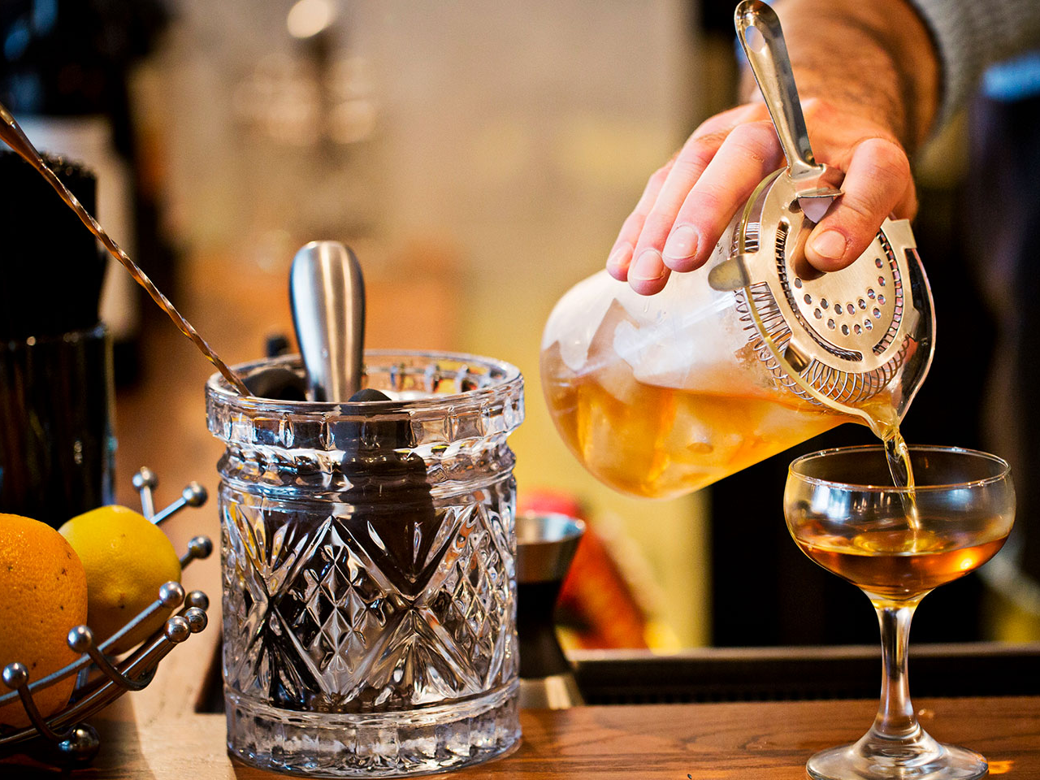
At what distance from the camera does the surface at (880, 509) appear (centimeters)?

78.4

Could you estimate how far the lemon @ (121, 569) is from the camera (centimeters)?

83.1

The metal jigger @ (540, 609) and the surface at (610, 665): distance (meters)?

0.050

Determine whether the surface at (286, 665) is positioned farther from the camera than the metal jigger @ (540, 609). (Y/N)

N

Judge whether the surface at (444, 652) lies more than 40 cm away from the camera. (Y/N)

Y

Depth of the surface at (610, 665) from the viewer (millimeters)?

974

